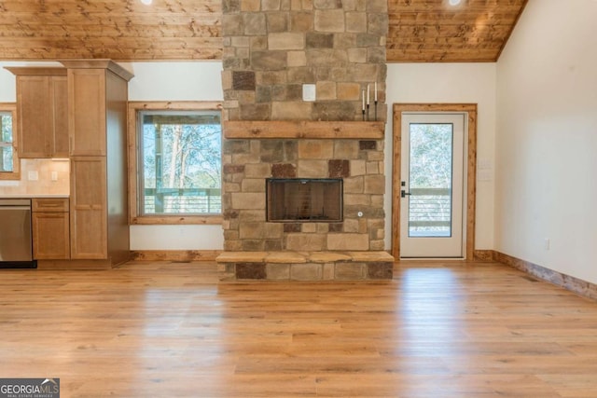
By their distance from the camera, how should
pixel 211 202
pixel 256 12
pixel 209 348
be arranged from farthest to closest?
pixel 211 202
pixel 256 12
pixel 209 348

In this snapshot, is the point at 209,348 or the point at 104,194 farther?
the point at 104,194

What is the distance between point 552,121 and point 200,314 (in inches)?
164

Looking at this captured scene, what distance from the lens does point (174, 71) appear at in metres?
5.53

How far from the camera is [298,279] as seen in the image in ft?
14.2

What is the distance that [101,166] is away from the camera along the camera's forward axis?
4.91 m

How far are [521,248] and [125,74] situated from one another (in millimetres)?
5668

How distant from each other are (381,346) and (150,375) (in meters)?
1.44

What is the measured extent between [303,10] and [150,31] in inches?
81.3

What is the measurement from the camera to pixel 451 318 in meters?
3.16

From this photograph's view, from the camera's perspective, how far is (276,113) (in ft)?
15.1

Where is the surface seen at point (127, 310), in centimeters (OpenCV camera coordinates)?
(-147, 96, 336)

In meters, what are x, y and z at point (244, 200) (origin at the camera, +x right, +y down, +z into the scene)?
(-0.64, 0.02, 4.66)

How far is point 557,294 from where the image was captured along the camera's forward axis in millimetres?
3863

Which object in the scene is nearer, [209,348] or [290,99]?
[209,348]

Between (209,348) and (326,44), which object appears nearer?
(209,348)

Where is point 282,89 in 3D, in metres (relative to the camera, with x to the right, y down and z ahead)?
(-0.19, -1.28, 4.60)

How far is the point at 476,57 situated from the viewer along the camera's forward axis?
5.46 m

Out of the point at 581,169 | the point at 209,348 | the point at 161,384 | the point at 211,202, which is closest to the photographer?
the point at 161,384

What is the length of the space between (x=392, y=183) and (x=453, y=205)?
97 cm

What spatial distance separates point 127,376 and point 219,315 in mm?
1072

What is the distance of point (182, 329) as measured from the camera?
9.53ft

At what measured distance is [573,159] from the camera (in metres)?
3.97
